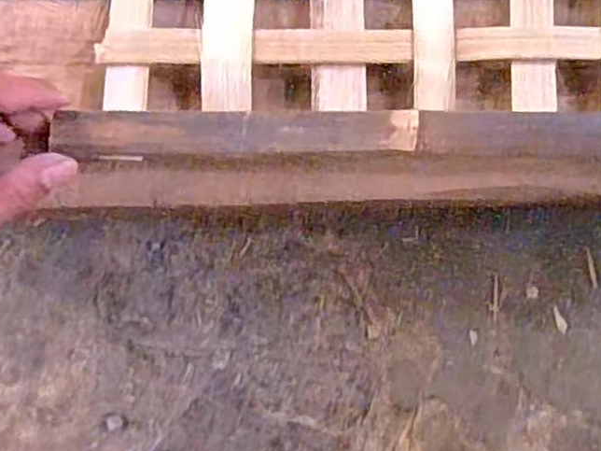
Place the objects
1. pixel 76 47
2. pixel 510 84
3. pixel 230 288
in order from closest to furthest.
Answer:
pixel 510 84 → pixel 76 47 → pixel 230 288

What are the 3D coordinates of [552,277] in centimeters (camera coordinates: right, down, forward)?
(15.2, 3.2, 40.3)

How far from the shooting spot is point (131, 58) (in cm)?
36.4

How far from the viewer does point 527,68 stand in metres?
0.344

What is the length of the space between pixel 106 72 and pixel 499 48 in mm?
204

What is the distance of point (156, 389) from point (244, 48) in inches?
8.20

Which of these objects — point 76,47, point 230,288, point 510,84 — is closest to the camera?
point 510,84

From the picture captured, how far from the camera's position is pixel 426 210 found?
1.351 ft

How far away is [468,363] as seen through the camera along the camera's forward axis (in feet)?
1.339

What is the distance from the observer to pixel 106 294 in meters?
0.439

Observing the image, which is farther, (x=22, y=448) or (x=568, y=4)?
(x=22, y=448)

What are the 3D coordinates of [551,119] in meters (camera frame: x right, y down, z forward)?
(0.131, -0.055, 0.342)

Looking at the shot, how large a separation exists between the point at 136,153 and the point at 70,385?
0.161 metres

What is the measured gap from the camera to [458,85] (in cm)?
35.2

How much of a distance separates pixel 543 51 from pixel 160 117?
0.666 ft

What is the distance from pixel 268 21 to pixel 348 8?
0.141 ft

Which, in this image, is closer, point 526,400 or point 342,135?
point 342,135

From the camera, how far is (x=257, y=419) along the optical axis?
422 millimetres

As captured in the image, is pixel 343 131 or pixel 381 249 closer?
pixel 343 131

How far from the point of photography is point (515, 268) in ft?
1.330

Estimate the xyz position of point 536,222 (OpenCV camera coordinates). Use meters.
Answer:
(0.143, -0.001, 0.402)

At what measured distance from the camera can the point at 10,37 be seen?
0.387m
